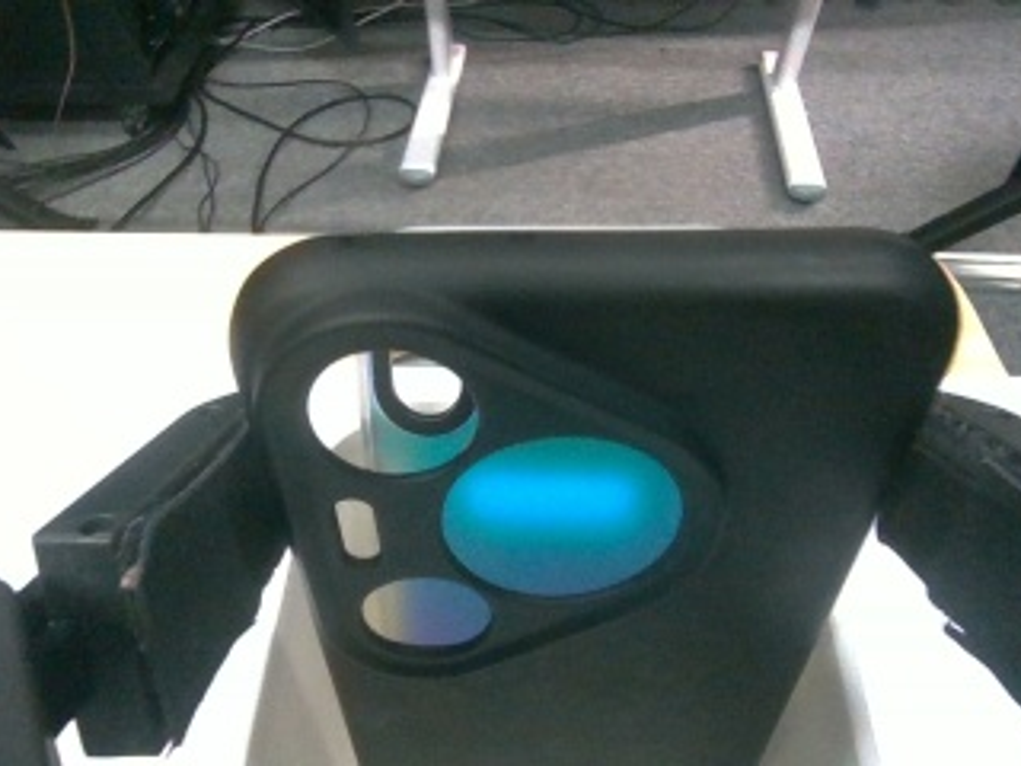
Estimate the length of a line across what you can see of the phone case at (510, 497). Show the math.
Actual span ≈ 7.1 cm
Edge pixels: (285, 497), (879, 497)
Span in pixels = 879 − 285 = 594 px
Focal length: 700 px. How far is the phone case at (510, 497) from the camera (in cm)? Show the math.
Depth = focal length × actual span ÷ span in pixels = 700 × 7.1 ÷ 594 = 8.4 cm
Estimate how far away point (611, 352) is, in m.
0.071
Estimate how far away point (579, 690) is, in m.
0.100
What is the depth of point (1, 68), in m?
1.169
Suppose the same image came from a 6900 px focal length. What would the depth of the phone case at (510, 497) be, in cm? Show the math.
Depth = focal length × actual span ÷ span in pixels = 6900 × 7.1 ÷ 594 = 82.5 cm
